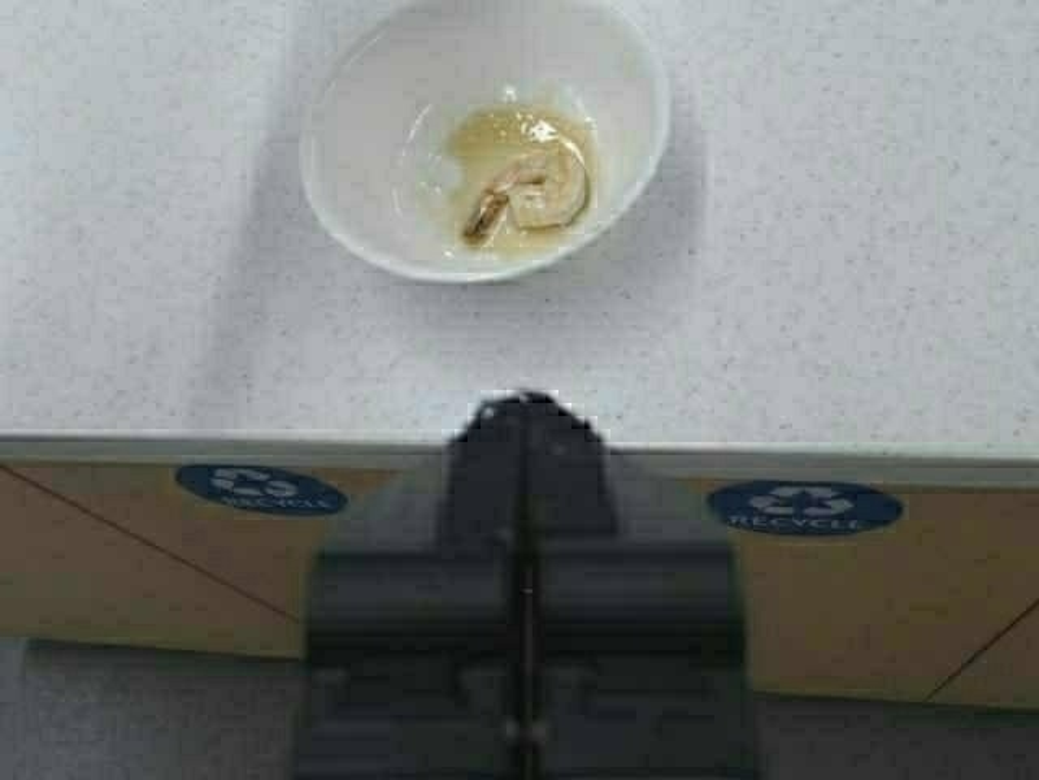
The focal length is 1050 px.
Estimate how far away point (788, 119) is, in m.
0.433
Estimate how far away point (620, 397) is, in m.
0.406
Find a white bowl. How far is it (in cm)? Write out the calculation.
Position in the image: (366, 179)
Edges: (301, 141), (666, 141)
Apparent span = 666 − 301 = 365 px
True span ≈ 14.7 cm
Distance from the camera = focal length × true span ÷ apparent span = 1050 × 14.7 ÷ 365 = 42.3 cm
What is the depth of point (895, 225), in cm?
40.9
